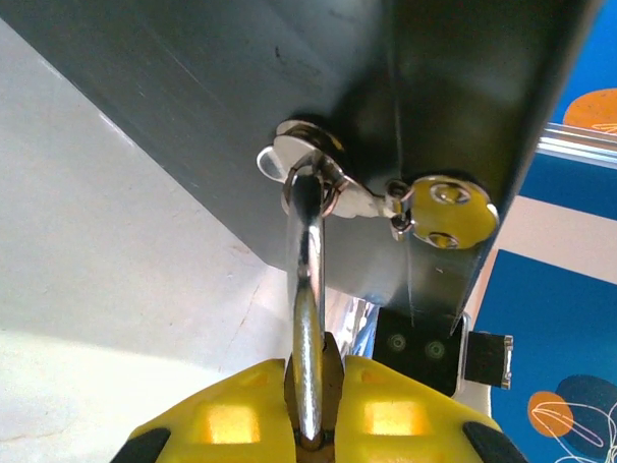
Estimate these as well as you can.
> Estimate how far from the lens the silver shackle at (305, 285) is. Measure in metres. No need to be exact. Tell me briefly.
Roughly 0.06 meters.
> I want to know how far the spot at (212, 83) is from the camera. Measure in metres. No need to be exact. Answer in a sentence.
Its depth is about 0.07 meters.
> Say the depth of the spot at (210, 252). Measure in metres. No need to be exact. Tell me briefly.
Depth: 0.15 meters.
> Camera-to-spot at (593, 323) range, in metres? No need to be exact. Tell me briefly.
Approximately 0.62 meters.
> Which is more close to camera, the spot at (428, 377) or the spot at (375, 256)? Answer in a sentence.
That's the spot at (375, 256).
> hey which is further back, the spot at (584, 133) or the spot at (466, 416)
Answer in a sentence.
My answer is the spot at (584, 133).
